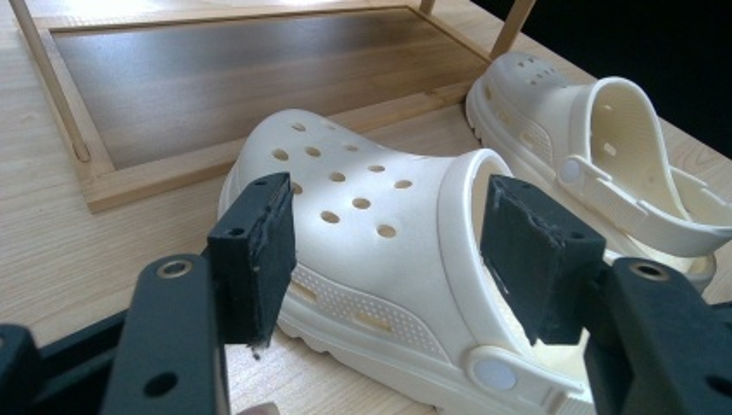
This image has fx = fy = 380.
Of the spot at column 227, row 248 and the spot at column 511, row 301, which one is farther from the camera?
The spot at column 511, row 301
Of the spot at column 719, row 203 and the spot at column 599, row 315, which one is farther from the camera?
The spot at column 719, row 203
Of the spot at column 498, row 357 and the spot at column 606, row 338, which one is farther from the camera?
The spot at column 498, row 357
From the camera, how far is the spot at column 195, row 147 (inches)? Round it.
10 inches
